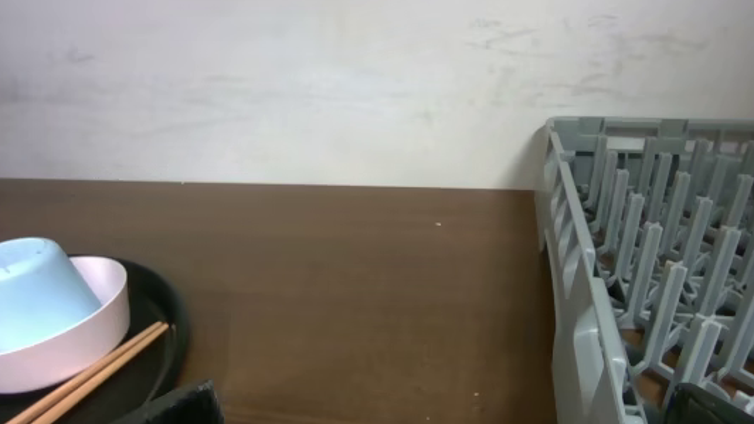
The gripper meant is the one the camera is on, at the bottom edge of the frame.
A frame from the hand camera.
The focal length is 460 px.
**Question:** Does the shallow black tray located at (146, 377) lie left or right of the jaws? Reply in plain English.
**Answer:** To center on the shallow black tray, the arm must translate left.

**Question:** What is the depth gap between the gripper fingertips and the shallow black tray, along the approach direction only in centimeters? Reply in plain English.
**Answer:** Along the tool axis, the shallow black tray sits beyond the tool tip by 18.6 cm.

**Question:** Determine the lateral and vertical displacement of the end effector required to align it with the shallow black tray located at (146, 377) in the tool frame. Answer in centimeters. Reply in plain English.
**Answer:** To line the gripper up with the shallow black tray located at (146, 377) in its own frame, it should move 21.3 cm left and 16.2 cm down.

